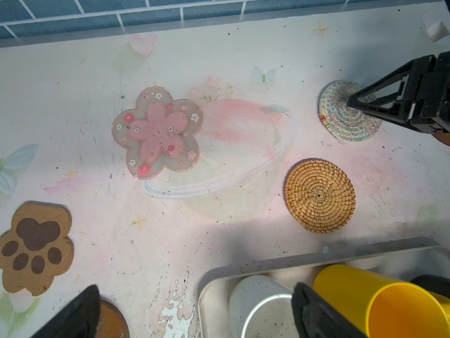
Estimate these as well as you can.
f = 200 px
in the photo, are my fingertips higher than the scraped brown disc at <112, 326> yes
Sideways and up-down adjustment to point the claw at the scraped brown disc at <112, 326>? 115 mm left, 207 mm down
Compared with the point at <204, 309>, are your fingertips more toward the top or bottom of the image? top
